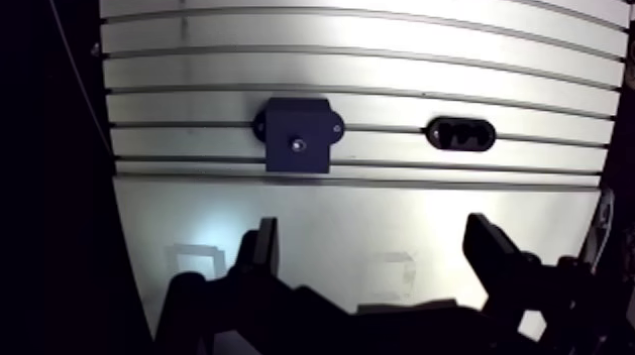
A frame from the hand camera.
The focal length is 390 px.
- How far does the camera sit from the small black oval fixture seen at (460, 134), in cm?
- Approx. 48.6 cm
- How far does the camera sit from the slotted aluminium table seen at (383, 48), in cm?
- Approx. 46.4 cm
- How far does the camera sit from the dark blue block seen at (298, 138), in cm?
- Approx. 43.5 cm
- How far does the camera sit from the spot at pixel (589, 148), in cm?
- Approx. 52.5 cm
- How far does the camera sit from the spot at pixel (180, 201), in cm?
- Approx. 52.8 cm
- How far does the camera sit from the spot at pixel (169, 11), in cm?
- Approx. 43.8 cm
